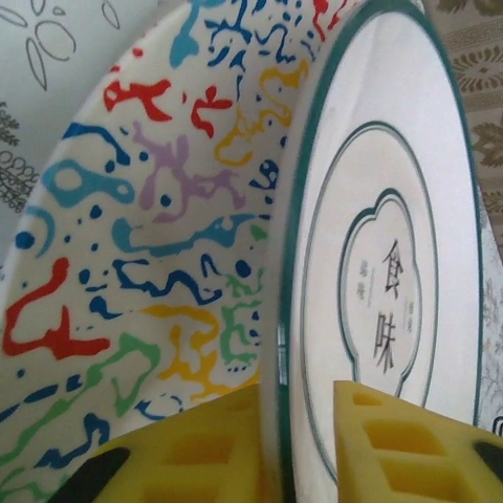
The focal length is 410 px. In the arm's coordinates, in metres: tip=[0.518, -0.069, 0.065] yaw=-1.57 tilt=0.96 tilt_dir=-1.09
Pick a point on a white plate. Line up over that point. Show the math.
White plate: pixel (373, 257)
Where the gripper would land: (216, 373)
Error right in the picture ≈ 0.068 m
Error up in the picture ≈ 0.028 m
Picture right, in the arm's axes = (cos(yaw), sin(yaw)) = (cos(-1.57), sin(-1.57)) = (0.001, -1.000)
Picture up, in the arm's axes = (-sin(yaw), cos(yaw)) = (1.000, 0.001)
Move = error right × picture right + error up × picture up = 0.068 × (0.001, -1.000) + 0.028 × (1.000, 0.001) = (0.028, -0.068) m
New position = tip + move = (0.518, -0.069) + (0.028, -0.068) = (0.546, -0.137) m
Distance to move = √(0.028² + (-0.068)²) = 0.074 m
Lined up before moving (within 0.02 m)? 0.074 ≥ 0.02, so no
